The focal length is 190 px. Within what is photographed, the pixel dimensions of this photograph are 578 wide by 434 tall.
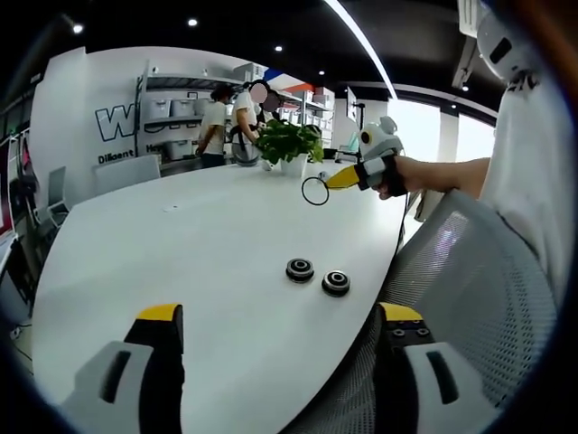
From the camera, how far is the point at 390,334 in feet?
0.222

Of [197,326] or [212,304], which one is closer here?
[197,326]

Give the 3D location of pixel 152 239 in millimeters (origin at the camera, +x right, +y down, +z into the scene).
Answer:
(-308, 43, 363)

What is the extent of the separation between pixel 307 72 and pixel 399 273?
495.4 cm

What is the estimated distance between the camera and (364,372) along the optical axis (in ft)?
0.479

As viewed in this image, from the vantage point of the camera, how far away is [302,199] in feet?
2.153

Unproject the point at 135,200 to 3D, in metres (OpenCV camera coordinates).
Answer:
(-0.609, -0.082, 0.600)

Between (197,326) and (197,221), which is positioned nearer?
(197,326)

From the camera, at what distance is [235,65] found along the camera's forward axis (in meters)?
2.438

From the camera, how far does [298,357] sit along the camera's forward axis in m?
0.169

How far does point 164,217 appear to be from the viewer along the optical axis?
47.0 cm

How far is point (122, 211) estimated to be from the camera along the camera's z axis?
0.494 meters

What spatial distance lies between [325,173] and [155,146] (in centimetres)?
243.8

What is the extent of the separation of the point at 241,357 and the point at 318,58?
17.085ft

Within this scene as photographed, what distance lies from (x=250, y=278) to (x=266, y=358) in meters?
0.140

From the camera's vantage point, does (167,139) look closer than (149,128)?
No

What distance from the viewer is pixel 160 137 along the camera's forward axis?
81.73 inches

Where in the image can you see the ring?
(315, 191)
